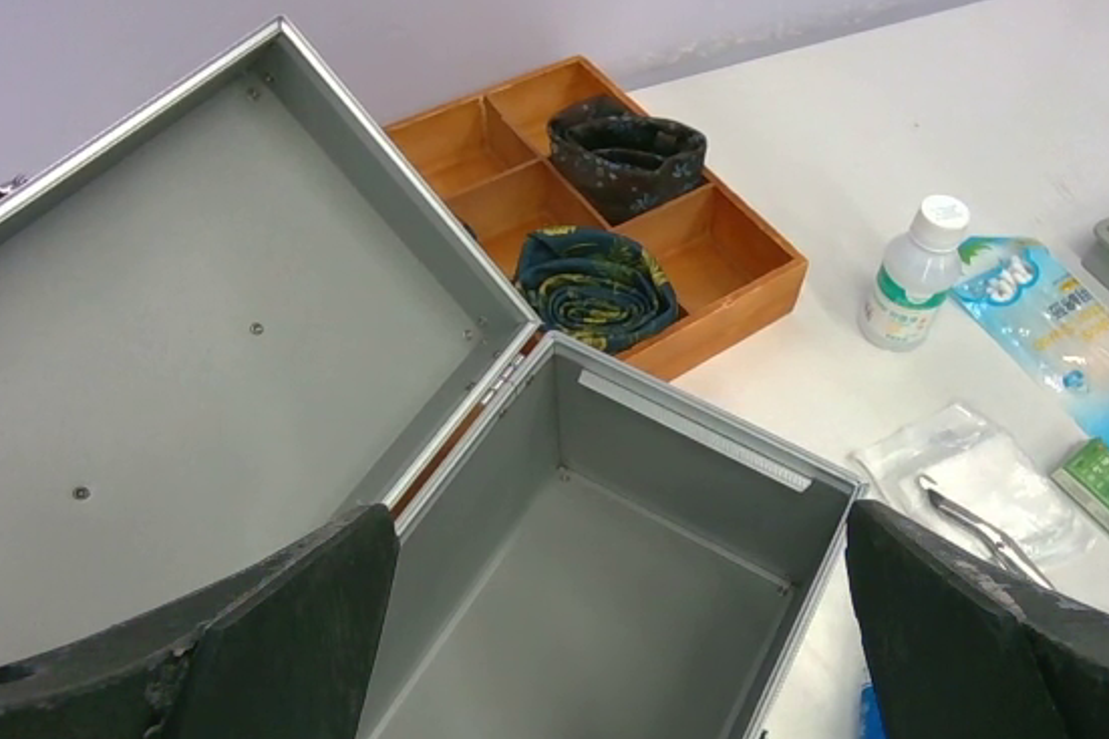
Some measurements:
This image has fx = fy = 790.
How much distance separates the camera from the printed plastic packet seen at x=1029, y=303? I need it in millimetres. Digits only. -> 520
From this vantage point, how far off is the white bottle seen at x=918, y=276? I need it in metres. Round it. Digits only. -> 0.46
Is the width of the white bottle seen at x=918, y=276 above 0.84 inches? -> Yes.
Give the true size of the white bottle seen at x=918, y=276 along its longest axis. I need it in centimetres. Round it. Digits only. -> 10
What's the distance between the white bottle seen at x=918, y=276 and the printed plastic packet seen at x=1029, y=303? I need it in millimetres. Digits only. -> 112
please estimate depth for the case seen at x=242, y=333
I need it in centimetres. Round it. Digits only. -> 31
